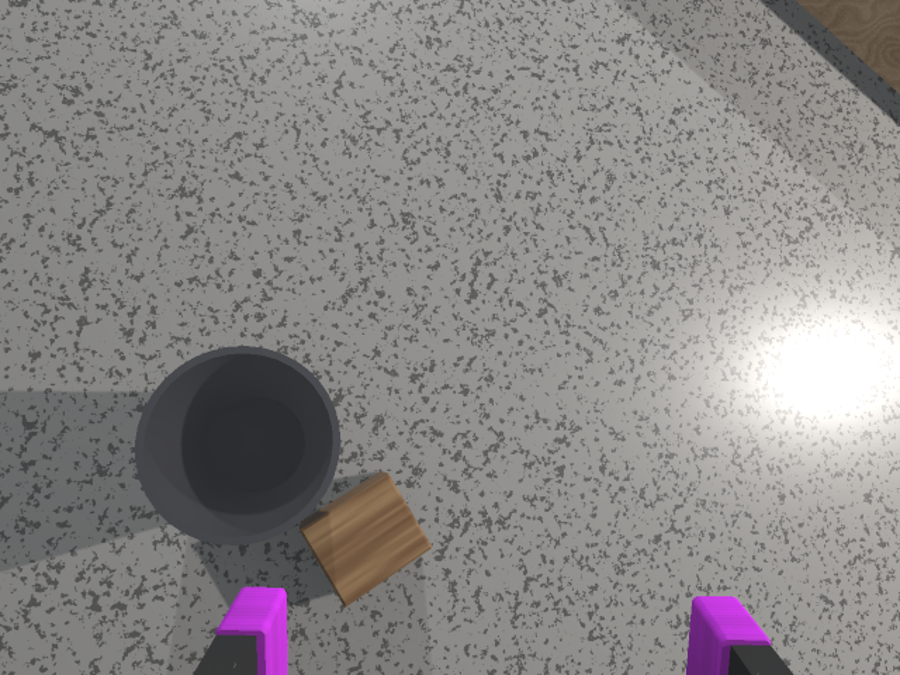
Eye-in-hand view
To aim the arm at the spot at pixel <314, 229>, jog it 8.2cm left and 9.2cm up.
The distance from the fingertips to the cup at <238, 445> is 21.6cm.
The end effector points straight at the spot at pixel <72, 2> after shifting 20.9cm left and 21.2cm up.
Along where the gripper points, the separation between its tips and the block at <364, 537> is 15.2cm.
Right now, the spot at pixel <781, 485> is 31.0cm from the gripper tips.
